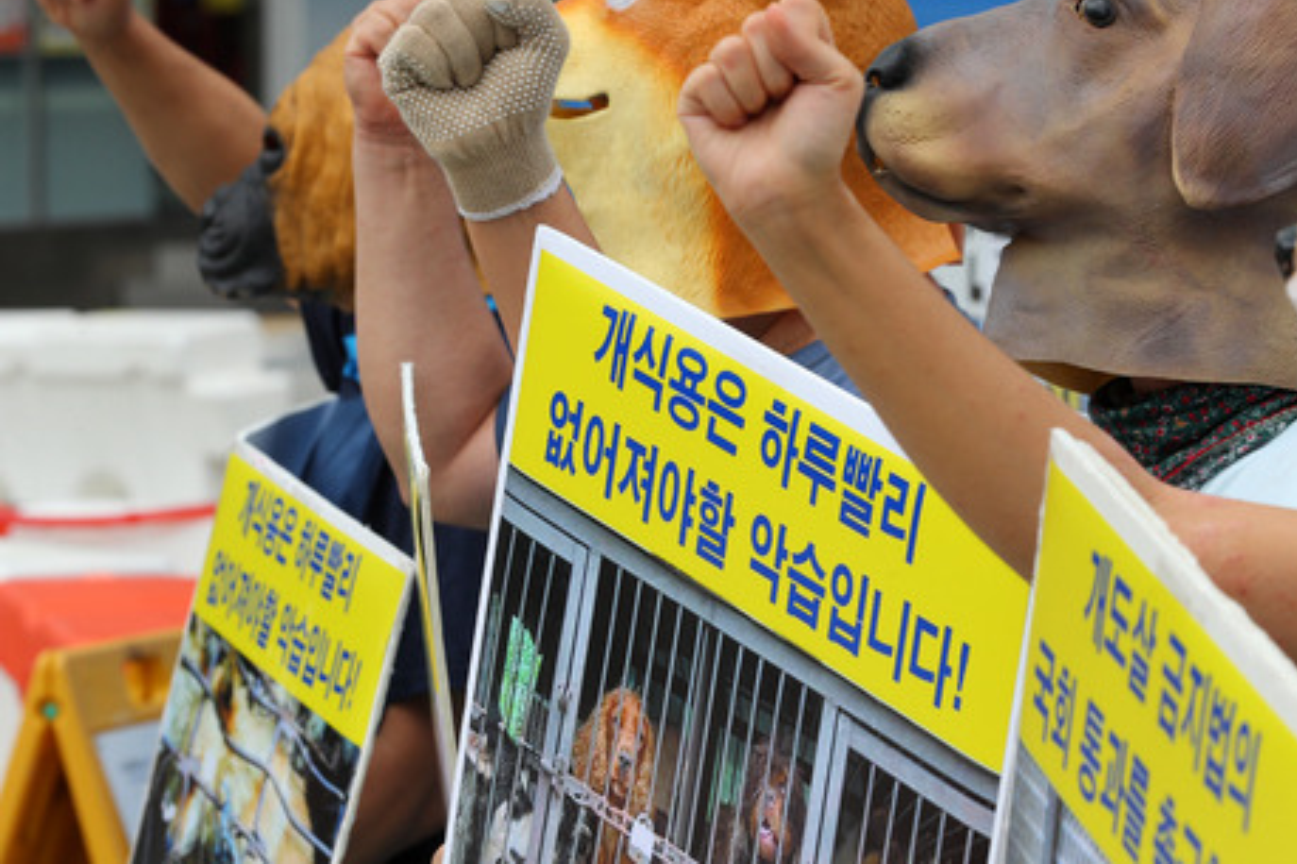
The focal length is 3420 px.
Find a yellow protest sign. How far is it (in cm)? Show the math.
Pixel: (763, 497)
Edges: (530, 310), (1012, 695)
Span in the image = sqrt((1012 - 530)^2 + (695 - 310)^2) = 617 px
Actual span: about 32.7 cm
Distance = focal length * actual span / span in the image = 3420 * 32.7 / 617 = 181.3 cm
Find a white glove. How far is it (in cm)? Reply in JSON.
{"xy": [482, 86], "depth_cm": 204.3}
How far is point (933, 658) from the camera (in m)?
1.72
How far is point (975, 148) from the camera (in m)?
1.88
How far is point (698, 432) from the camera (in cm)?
185.4
